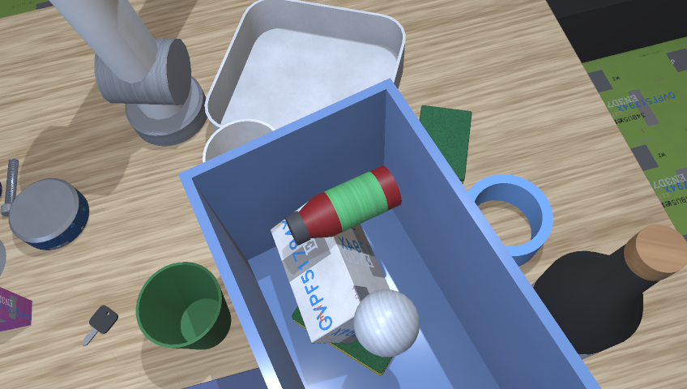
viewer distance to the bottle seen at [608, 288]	14.3 in
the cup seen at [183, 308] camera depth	24.3 in
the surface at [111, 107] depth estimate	29.6 in
